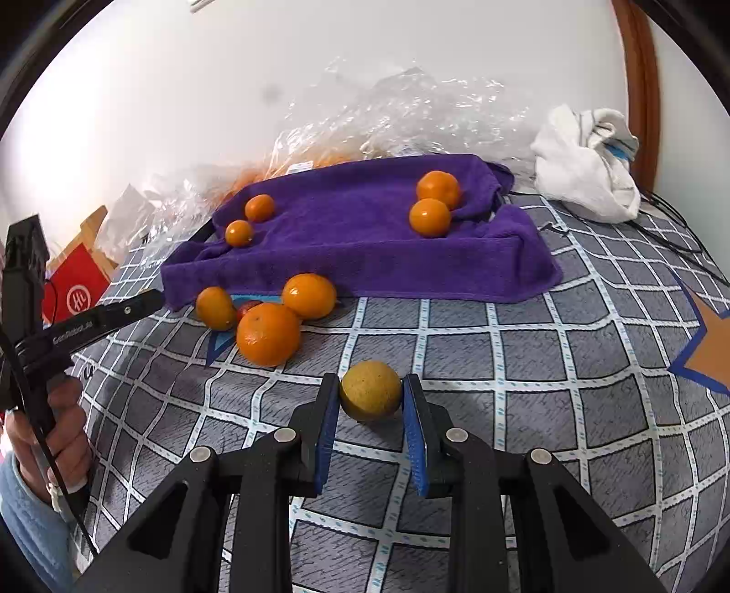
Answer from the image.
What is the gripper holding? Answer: a small round yellowish-brown fruit
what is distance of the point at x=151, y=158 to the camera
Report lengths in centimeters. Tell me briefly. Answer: I'd estimate 48.9 cm.
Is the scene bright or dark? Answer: bright
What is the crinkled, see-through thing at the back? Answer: clear plastic wrapping
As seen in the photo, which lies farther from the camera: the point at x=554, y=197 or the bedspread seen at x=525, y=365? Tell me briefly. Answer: I think the point at x=554, y=197.
